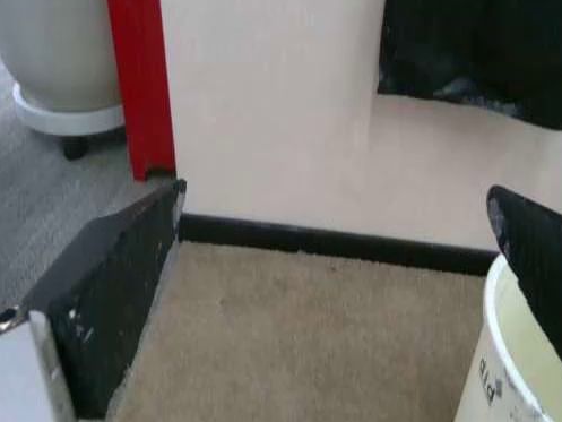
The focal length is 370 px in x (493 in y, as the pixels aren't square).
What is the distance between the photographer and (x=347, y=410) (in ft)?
1.934

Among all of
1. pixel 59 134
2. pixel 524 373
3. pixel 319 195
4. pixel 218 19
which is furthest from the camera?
pixel 59 134

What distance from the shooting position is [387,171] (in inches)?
27.34

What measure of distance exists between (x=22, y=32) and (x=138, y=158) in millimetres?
313

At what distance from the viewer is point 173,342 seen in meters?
0.664

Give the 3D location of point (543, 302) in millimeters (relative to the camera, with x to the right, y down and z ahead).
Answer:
(70, 18, 94)

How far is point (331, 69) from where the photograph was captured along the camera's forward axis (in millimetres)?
619

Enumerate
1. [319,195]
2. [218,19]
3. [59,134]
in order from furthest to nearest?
[59,134], [319,195], [218,19]

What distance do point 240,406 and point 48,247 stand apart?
0.500 metres

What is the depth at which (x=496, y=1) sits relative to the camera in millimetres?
498

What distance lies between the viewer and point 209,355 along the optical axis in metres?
0.647

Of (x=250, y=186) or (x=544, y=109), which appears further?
(x=250, y=186)

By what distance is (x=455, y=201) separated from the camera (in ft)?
2.321

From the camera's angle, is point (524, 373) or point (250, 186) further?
point (250, 186)

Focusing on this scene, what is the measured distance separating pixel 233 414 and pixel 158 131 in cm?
51.4

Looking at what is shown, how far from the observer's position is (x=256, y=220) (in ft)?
2.567

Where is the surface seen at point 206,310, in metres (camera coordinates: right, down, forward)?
(-0.139, 0.140, 0.705)

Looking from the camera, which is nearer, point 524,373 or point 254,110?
point 524,373

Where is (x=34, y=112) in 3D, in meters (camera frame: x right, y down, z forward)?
(-0.613, -0.185, 0.939)

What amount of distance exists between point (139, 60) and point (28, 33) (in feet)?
0.857

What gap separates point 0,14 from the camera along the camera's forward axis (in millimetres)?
817

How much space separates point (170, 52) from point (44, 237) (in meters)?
0.436

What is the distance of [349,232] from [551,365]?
0.388 meters
